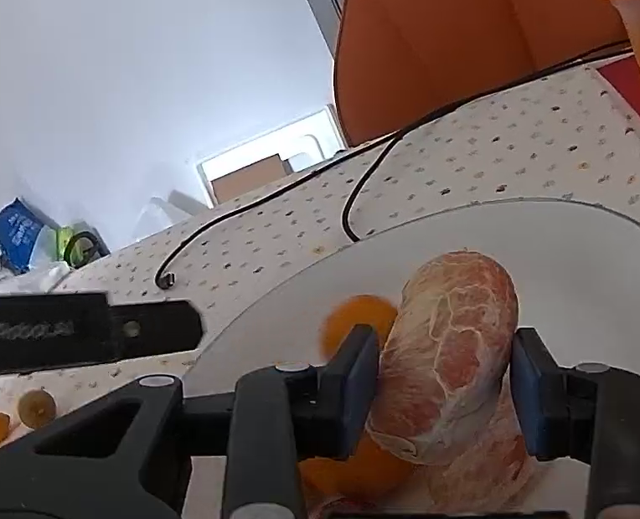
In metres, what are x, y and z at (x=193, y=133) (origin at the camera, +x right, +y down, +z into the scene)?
(-0.402, -0.381, 1.907)

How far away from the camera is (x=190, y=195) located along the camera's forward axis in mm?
2000

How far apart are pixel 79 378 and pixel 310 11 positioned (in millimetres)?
1495

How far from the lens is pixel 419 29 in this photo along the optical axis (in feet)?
2.367

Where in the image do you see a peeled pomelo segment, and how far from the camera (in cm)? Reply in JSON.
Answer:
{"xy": [450, 350], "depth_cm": 12.5}

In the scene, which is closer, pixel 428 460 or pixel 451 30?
pixel 428 460

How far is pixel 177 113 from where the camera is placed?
188.4 cm

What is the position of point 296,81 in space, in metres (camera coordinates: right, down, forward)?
(-0.077, -0.518, 1.795)

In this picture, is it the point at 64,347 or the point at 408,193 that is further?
the point at 408,193

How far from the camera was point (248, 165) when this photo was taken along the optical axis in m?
1.896

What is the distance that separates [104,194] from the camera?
2.046 meters

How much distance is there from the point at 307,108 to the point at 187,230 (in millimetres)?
1281

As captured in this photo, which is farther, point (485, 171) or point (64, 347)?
point (485, 171)

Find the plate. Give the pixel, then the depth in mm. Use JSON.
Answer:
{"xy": [597, 257], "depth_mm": 223}

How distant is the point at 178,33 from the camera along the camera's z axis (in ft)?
5.799

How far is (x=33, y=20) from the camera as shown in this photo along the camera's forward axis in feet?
5.867

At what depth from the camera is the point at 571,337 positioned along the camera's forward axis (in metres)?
0.219

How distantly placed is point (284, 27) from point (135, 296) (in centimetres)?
138.5

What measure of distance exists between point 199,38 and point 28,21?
623mm
